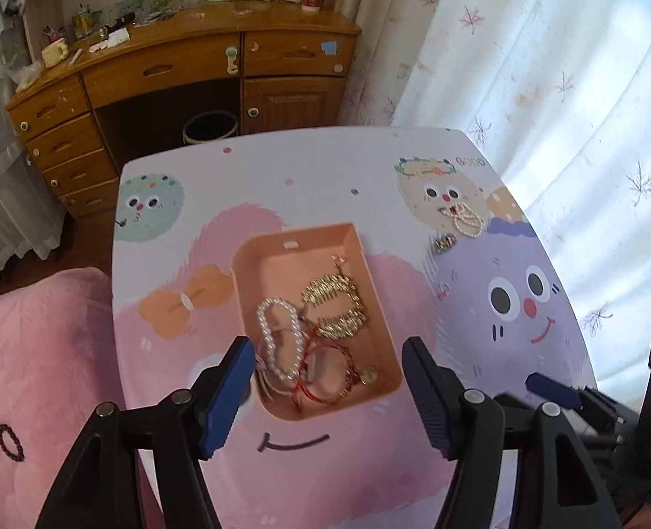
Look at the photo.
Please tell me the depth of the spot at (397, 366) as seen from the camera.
Approximately 24.2 centimetres.

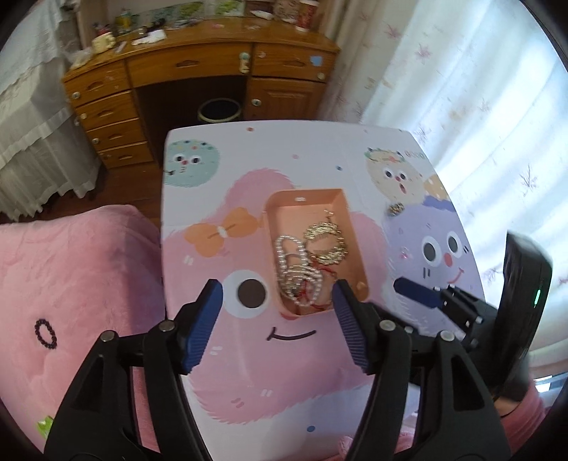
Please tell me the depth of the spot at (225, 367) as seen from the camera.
Approximately 24.3 centimetres.

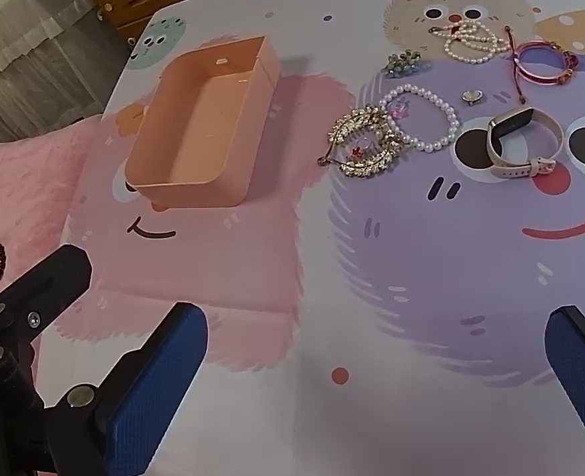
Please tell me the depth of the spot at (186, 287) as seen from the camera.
Approximately 36.9 centimetres.

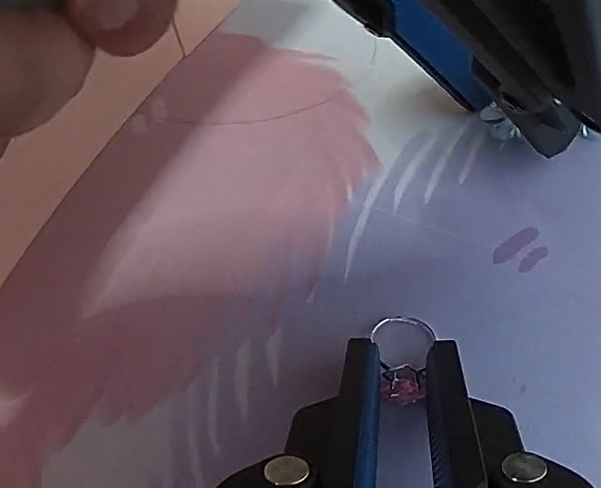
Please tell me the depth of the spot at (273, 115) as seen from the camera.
Approximately 16.5 centimetres.

